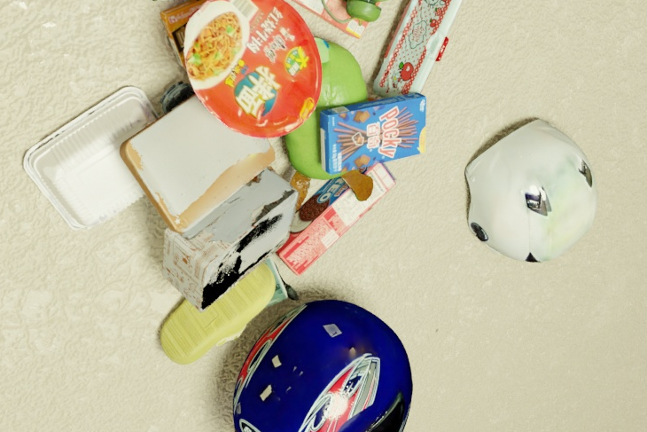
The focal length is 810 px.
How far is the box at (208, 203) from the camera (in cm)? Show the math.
Endpoints: (158, 119), (257, 265)
Actual size ≈ 22.6 cm
Size in pixels = √((257 - 158)² + (265 - 119)²) = 176 px
Depth = focal length · actual size / size in pixels = 810 · 22.6 / 176 = 104.0 cm
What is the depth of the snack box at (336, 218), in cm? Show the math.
Endpoints: (280, 260), (382, 163)
Actual size ≈ 21.0 cm
Size in pixels = √((382 - 280)² + (260 - 163)²) = 141 px
Depth = focal length · actual size / size in pixels = 810 · 21.0 / 141 = 120.6 cm
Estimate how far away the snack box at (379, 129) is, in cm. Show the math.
Endpoints: (320, 143), (426, 124)
Actual size ≈ 14.6 cm
Size in pixels = √((426 - 320)² + (143 - 124)²) = 108 px
Depth = focal length · actual size / size in pixels = 810 · 14.6 / 108 = 109.5 cm
